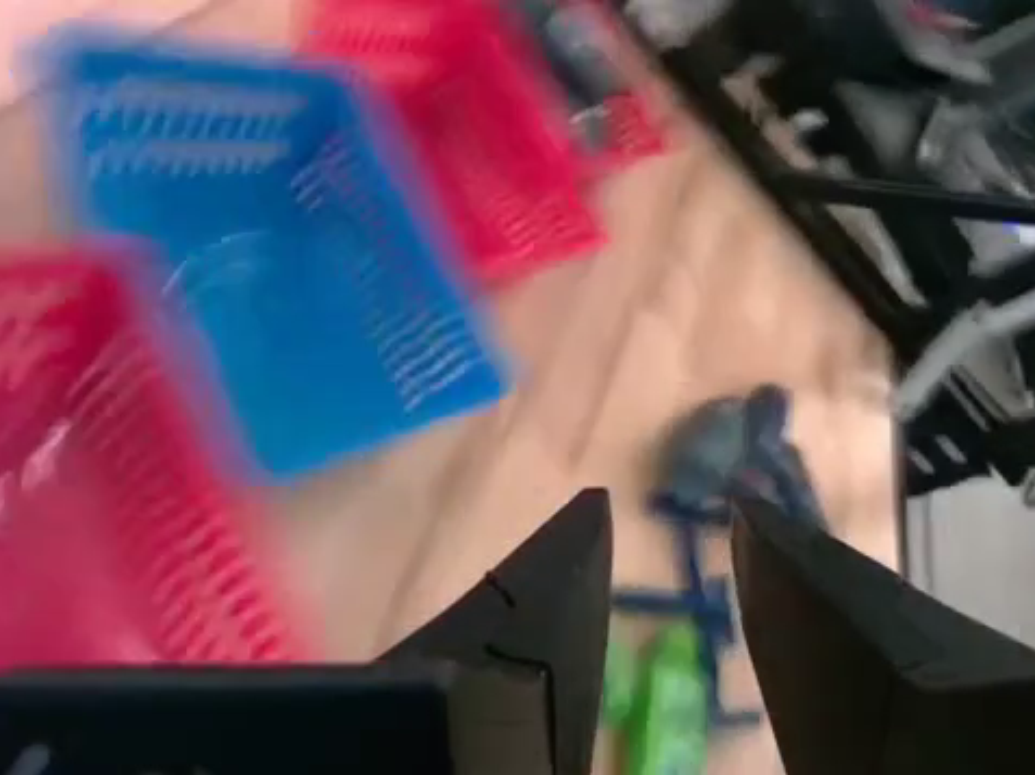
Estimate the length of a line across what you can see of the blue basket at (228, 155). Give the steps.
True size ≈ 15.6 cm
Edge pixels: (181, 51), (366, 448)
Size in the image = √((366 - 181)² + (448 - 51)²) = 438 px
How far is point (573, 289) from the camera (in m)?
0.433
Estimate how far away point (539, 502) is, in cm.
34.2
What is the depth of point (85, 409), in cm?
21.3
